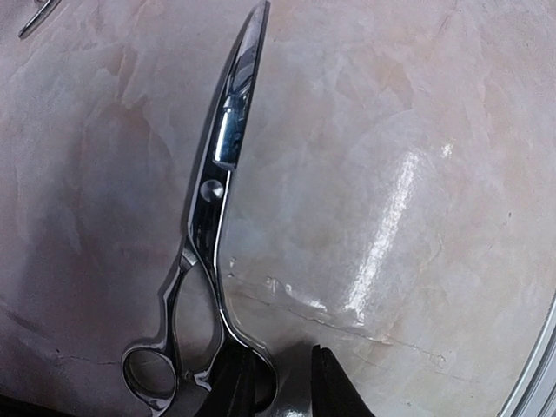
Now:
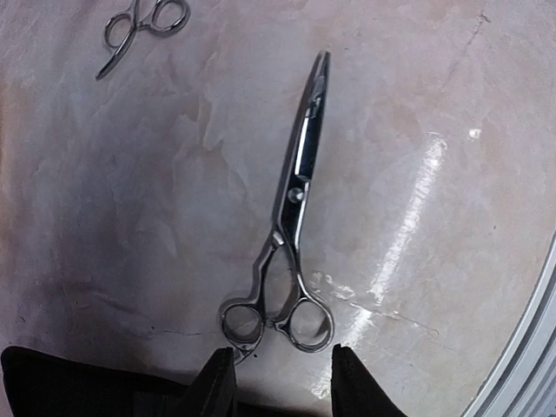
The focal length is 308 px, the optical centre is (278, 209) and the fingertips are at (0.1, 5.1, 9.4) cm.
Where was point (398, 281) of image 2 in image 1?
[389, 291]
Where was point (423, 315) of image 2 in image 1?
[425, 337]
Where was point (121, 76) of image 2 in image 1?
[45, 32]
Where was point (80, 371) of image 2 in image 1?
out of view
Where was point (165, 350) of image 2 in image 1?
[74, 381]
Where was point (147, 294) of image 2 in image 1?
[49, 304]
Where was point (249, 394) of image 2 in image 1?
out of view
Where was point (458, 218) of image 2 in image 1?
[465, 201]
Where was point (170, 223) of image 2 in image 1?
[75, 208]
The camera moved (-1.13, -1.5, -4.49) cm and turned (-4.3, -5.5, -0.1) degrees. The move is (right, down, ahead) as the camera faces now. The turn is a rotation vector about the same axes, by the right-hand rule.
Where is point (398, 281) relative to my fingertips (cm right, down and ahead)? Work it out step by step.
Match in image 1: (389, 291)
Lens distortion: too large to triangulate
Depth by eye ≈ 14.3 cm
Right of the camera ≈ 6.0 cm
Down from the camera ≈ 3.6 cm
Offset = (right, down, depth) - fingertips = (6.0, 3.6, 14.3) - (0.1, 5.1, 9.4) = (5.9, -1.5, 4.9) cm
Between the fingers? no
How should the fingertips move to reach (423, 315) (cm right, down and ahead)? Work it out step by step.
Match in image 1: (425, 337)
Lens distortion: too large to triangulate
Depth by eye ≈ 14.3 cm
Right of the camera ≈ 7.6 cm
Down from the camera ≈ 5.6 cm
Offset = (right, down, depth) - fingertips = (7.6, 5.6, 14.3) - (0.1, 5.1, 9.4) = (7.5, 0.5, 4.9) cm
Between the fingers? no
